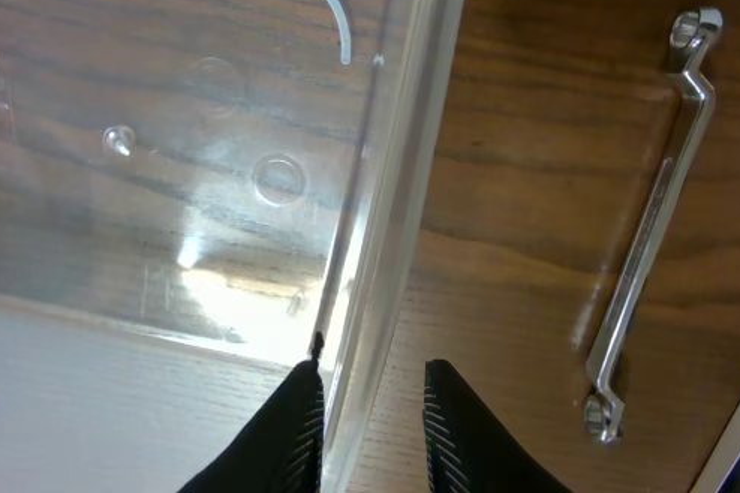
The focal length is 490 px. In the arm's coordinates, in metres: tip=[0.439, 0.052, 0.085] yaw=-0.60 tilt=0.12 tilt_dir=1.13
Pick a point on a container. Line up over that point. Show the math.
Container: pixel (171, 108)
Going straight down, the gripper lands at: (377, 235)
Error right in the image ~ -0.075 m
Error up in the image ~ 0.048 m
Image right, in the arm's axes = (cos(yaw), sin(yaw)) = (cos(-0.60), sin(-0.60)) = (0.825, -0.565)
Image up, in the arm's axes = (-sin(yaw), cos(yaw)) = (0.565, 0.825)
Move = error right * image right + error up * image up = -0.075 * (0.825, -0.565) + 0.048 * (0.565, 0.825) = (-0.035, 0.082) m
Target = tip + move = (0.439, 0.052) + (-0.035, 0.082) = (0.404, 0.134) m
Distance to move = sqrt((-0.035)**2 + 0.082**2) = 0.089 m
Lined up already (within 0.02 m)? 0.089 >= 0.02, so no
